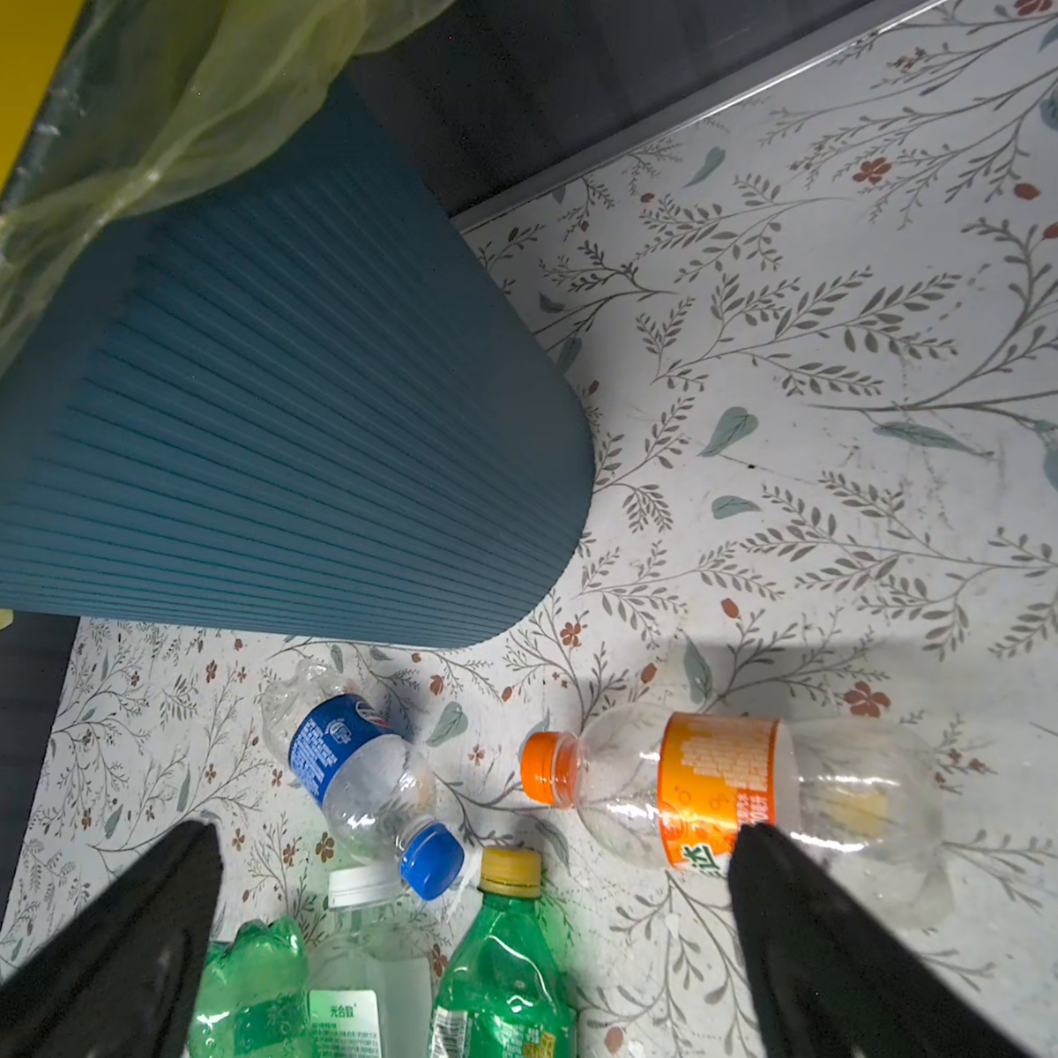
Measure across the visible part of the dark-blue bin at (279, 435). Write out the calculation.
Real size ≈ 19.6 cm
Edge pixels: (54, 612), (497, 290)
Size in the image = √((497 − 54)² + (612 − 290)²) = 548 px
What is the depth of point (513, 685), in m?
0.344
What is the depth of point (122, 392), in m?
0.139
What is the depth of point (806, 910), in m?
0.072
